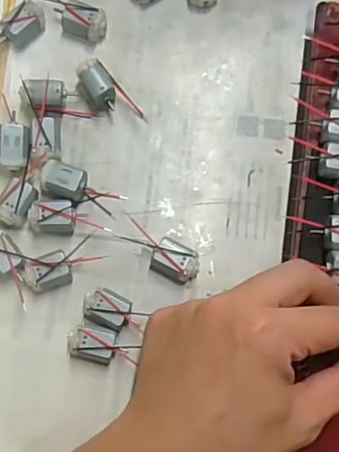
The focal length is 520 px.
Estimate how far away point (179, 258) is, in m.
0.30
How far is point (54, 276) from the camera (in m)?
0.30
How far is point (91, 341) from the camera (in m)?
0.30
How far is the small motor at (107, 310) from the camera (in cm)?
30.9
